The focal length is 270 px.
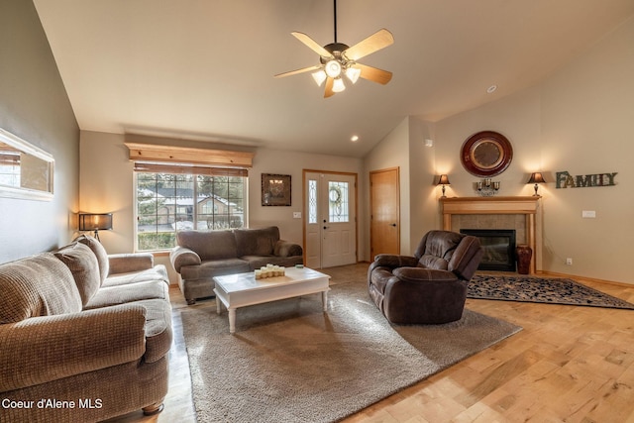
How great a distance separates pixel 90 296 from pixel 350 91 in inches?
152

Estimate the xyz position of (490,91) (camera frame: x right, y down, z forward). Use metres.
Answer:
(3.06, -2.11, 4.70)

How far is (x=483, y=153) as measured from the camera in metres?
5.14

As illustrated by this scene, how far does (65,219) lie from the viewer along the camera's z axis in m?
3.26

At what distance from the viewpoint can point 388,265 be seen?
11.3 feet

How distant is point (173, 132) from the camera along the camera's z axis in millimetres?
4242

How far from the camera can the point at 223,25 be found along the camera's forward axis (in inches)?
107

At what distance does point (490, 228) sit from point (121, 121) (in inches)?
256

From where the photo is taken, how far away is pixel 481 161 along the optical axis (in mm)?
5152

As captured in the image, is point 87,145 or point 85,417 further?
point 87,145

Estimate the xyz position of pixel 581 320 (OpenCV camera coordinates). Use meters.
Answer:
(2.84, 1.17, 2.86)

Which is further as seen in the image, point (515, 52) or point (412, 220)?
point (412, 220)

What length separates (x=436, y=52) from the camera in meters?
3.46

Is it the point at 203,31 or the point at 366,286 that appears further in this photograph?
the point at 366,286

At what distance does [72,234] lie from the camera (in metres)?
3.55

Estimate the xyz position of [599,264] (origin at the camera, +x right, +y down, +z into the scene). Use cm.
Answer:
(453, 86, 427)

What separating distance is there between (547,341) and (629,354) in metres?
0.54

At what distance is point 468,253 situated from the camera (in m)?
2.79

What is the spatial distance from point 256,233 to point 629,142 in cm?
592

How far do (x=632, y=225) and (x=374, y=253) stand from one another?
156 inches

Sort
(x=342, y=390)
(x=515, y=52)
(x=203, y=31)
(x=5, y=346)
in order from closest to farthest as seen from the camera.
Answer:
(x=5, y=346) → (x=342, y=390) → (x=203, y=31) → (x=515, y=52)

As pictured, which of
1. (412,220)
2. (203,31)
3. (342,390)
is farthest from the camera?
(412,220)

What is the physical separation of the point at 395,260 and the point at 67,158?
433 cm
